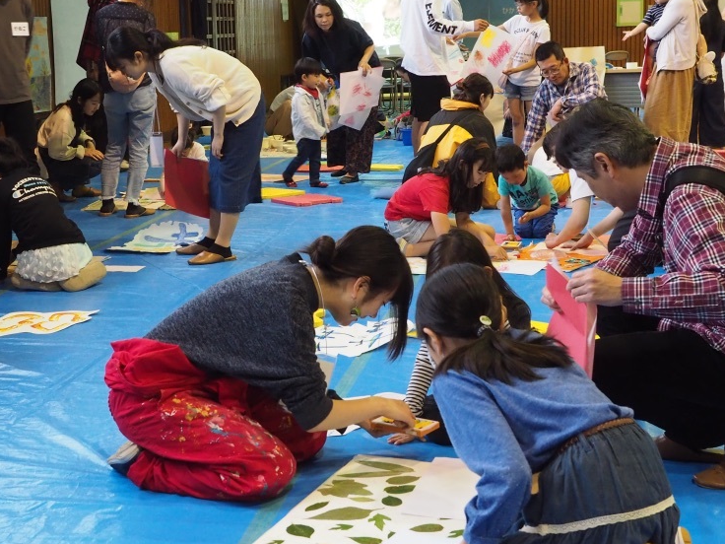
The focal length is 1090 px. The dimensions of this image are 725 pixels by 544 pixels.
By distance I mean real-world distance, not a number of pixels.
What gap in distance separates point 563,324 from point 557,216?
3913 mm

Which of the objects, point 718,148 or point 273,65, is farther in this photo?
point 273,65

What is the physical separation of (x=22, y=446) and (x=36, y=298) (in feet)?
6.03

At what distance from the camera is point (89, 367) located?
12.3 ft

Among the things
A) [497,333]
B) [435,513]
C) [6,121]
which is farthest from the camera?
[6,121]

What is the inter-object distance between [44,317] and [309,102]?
390 cm

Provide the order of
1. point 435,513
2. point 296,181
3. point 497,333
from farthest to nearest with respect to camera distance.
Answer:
point 296,181, point 435,513, point 497,333

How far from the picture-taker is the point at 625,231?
456 cm

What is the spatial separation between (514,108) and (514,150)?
2.99 m

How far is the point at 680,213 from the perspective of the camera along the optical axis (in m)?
2.53

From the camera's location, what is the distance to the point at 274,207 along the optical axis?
712cm

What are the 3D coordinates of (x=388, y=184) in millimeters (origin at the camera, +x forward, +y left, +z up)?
(8011, -189, 641)

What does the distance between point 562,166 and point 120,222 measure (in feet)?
14.2

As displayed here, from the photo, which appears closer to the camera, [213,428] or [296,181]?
[213,428]

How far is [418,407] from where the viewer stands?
3.07 meters

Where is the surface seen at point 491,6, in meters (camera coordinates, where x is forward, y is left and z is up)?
(16.42, -1.92, 3.98)

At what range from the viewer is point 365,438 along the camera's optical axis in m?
3.12

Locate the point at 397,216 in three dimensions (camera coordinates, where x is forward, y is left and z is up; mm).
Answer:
(5277, -167, 270)

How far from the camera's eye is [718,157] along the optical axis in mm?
2672

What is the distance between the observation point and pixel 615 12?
53.1 ft

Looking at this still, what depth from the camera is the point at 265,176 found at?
8.68m

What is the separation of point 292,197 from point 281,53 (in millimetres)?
8556

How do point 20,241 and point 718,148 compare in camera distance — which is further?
point 718,148
